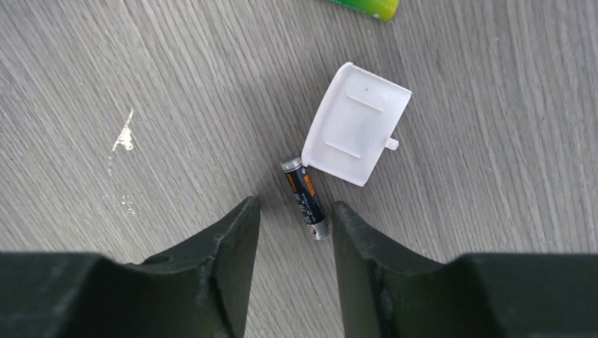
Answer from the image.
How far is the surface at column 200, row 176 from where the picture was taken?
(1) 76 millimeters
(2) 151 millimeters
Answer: (2) 151 millimeters
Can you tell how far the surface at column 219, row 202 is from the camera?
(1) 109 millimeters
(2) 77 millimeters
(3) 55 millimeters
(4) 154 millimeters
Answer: (4) 154 millimeters
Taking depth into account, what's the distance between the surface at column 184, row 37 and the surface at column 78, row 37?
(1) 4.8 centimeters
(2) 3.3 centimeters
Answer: (1) 4.8 centimeters
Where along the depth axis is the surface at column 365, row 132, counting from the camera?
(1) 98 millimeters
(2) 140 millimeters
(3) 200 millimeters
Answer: (2) 140 millimeters
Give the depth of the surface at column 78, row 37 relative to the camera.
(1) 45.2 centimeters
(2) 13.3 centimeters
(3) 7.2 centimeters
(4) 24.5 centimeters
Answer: (2) 13.3 centimeters
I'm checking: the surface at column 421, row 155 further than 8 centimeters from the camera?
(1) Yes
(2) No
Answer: (1) Yes
